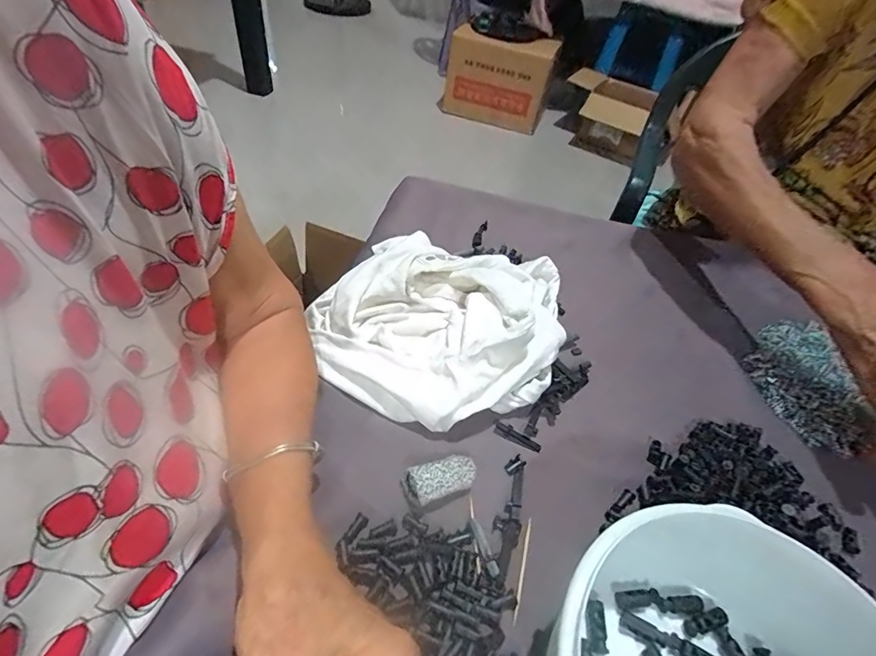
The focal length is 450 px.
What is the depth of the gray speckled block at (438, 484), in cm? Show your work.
Endpoints: (404, 491), (476, 467)
Actual span ≈ 5.0 cm
Span in pixels = √((476 - 404)² + (491 - 467)²) = 76 px
Depth = focal length × actual span / span in pixels = 450 × 5.0 / 76 = 29.6 cm
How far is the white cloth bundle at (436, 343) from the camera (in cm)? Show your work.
Endpoints: (309, 334), (567, 334)
Actual span ≈ 20.9 cm
Span in pixels = 567 - 309 = 258 px
Depth = focal length × actual span / span in pixels = 450 × 20.9 / 258 = 36.5 cm
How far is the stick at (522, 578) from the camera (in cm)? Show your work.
Endpoints: (529, 518), (514, 625)
Actual span ≈ 6.5 cm
Span in pixels = √((529 - 514)² + (625 - 518)²) = 108 px
Depth = focal length × actual span / span in pixels = 450 × 6.5 / 108 = 27.1 cm
